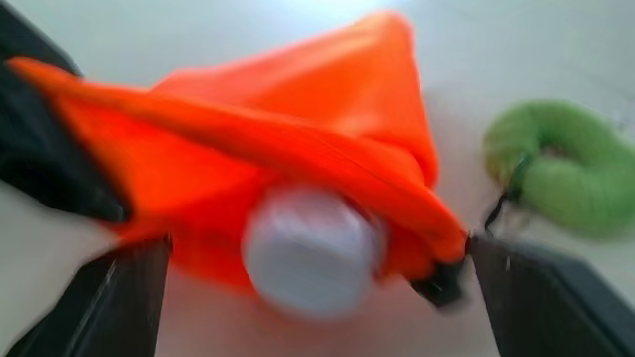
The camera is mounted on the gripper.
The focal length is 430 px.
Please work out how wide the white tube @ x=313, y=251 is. 3.2 centimetres.
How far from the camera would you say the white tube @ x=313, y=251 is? 9.3 centimetres.
